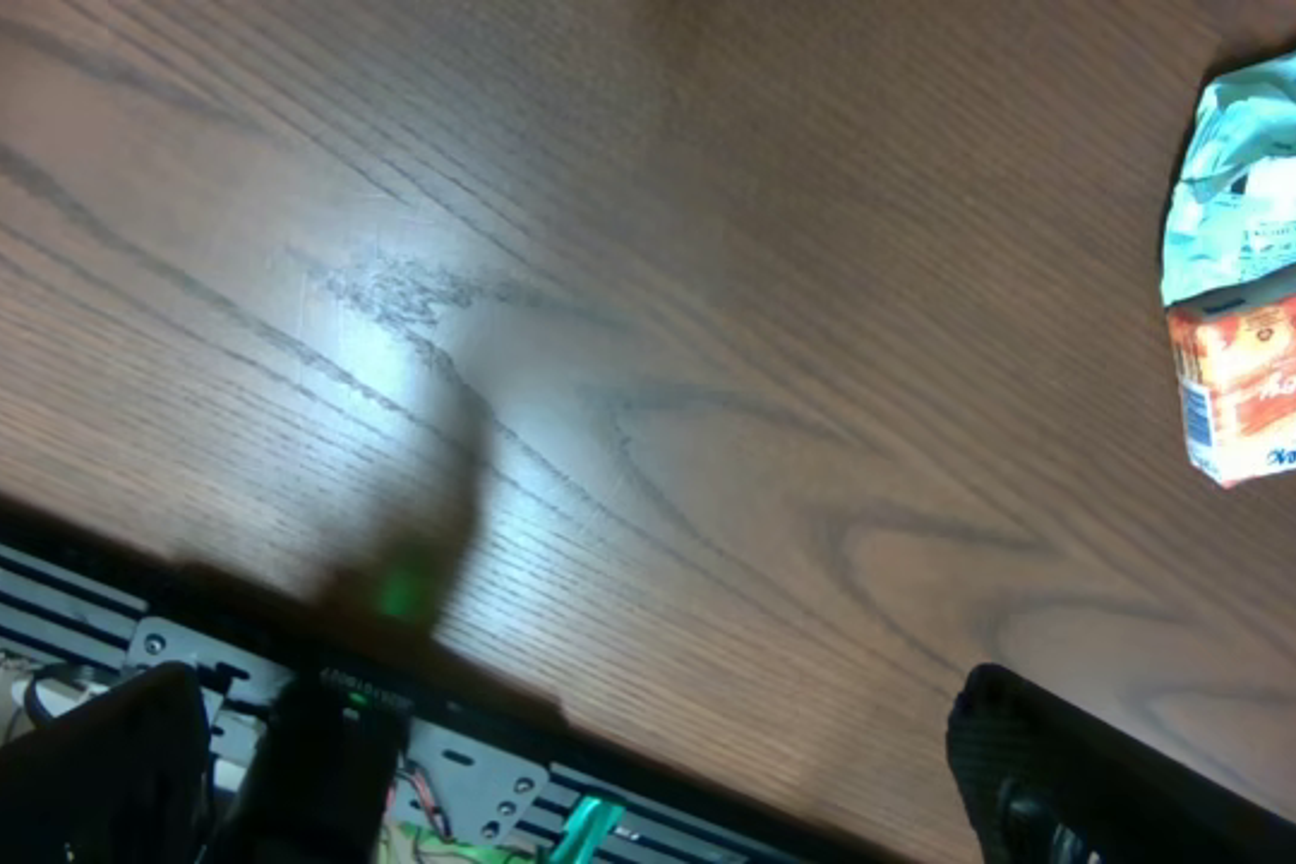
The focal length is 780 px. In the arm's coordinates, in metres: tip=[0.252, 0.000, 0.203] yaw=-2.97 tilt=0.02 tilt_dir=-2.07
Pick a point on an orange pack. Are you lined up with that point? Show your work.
Orange pack: at (1254, 332)
Going straight down, the gripper lands at: (567, 273)
Error right in the image ~ 0.244 m
Error up in the image ~ -0.012 m
Image right, in the arm's axes = (cos(yaw), sin(yaw)) = (cos(-2.97), sin(-2.97)) = (-0.985, -0.171)
Image up, in the arm's axes = (-sin(yaw), cos(yaw)) = (0.171, -0.985)
Move = error right * image right + error up * image up = 0.244 * (-0.985, -0.171) + (-0.012) * (0.171, -0.985) = (-0.242, -0.030) m
Target = tip + move = (0.252, 0.000) + (-0.242, -0.030) = (0.010, -0.030) m
Distance to move = sqrt((-0.242)**2 + (-0.030)**2) = 0.244 m
Lined up (within 0.02 m)? 0.244 >= 0.02, so no
